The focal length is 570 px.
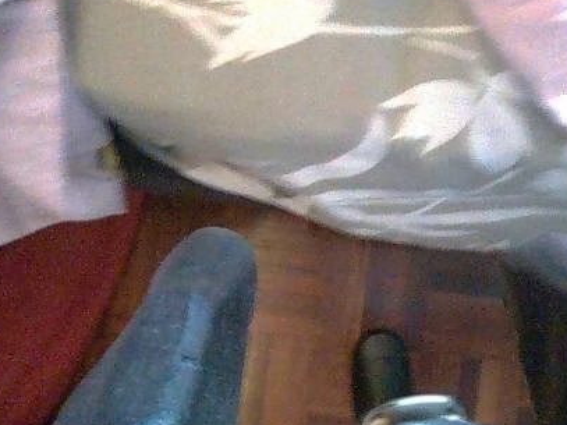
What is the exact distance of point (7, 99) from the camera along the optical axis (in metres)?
0.264

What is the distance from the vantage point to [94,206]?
335 millimetres

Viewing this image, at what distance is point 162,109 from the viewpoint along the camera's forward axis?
0.292 m

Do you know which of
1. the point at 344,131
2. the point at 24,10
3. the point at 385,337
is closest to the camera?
the point at 24,10

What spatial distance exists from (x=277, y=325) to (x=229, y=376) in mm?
596

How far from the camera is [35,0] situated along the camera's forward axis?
0.757ft

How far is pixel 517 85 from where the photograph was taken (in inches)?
10.46

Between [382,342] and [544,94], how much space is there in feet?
1.394

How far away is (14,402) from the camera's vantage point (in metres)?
0.514

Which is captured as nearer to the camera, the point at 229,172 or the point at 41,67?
the point at 41,67

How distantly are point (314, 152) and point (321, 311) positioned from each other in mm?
375

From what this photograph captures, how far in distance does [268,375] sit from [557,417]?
61.0 centimetres

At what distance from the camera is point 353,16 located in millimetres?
256

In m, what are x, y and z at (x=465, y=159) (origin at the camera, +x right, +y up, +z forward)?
(0.102, 0.030, 0.308)

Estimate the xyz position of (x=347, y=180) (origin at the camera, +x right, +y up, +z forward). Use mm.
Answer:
(39, 20, 343)

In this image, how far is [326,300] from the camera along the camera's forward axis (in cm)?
66.2

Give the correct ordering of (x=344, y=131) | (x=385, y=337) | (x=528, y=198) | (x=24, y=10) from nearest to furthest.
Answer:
(x=24, y=10)
(x=344, y=131)
(x=528, y=198)
(x=385, y=337)

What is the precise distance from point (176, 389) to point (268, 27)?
226mm

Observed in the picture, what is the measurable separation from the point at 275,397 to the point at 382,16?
1.684 ft

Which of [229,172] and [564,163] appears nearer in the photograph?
[564,163]

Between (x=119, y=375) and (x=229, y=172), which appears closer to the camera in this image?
(x=119, y=375)

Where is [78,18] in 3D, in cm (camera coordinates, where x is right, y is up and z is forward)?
(-9.1, 8.7, 26.3)

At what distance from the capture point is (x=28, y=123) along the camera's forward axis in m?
0.277
